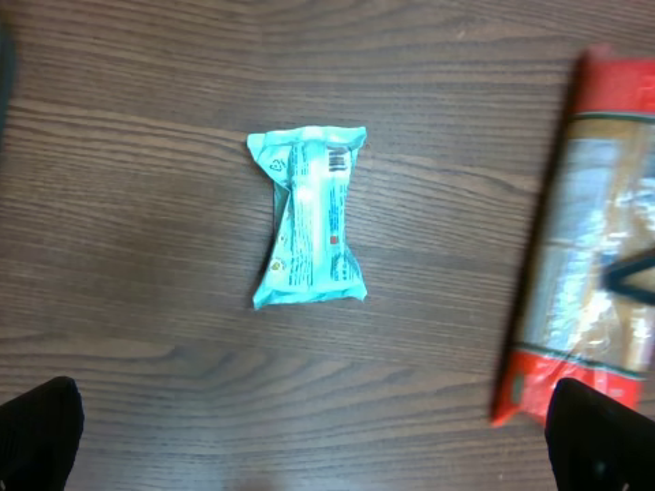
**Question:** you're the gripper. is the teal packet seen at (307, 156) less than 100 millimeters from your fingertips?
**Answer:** nope

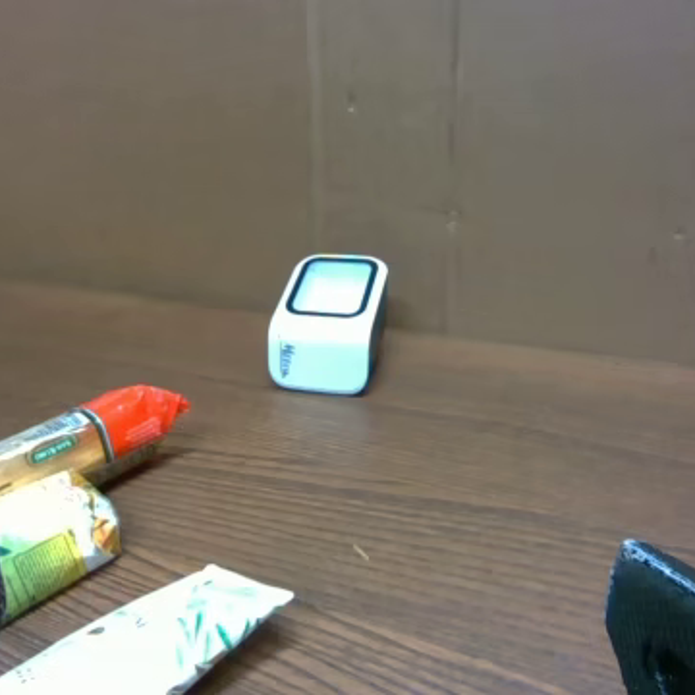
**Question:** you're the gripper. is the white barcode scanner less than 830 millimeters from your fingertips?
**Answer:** yep

